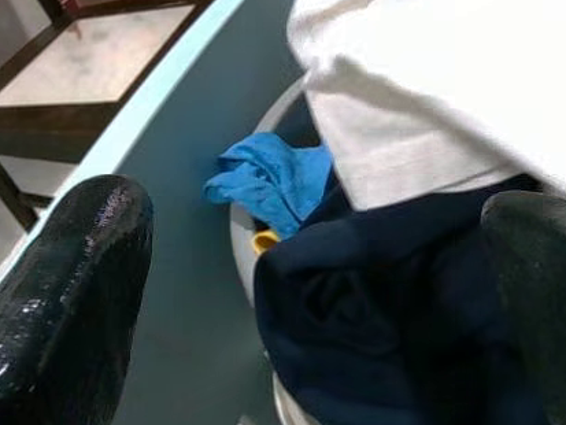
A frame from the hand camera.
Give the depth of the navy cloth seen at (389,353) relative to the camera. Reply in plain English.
The navy cloth seen at (389,353) appears at a camera distance of 8.8 inches.
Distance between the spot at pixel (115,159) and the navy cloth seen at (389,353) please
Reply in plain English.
Going straight from the spot at pixel (115,159) to the navy cloth seen at (389,353) covers 7.0 inches.
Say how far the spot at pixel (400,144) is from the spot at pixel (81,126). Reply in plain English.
A straight line from the spot at pixel (400,144) to the spot at pixel (81,126) would be 27.0 inches long.
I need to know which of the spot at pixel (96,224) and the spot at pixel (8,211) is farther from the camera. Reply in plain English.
Between the spot at pixel (8,211) and the spot at pixel (96,224), the one that lies farther from the camera is the spot at pixel (8,211).
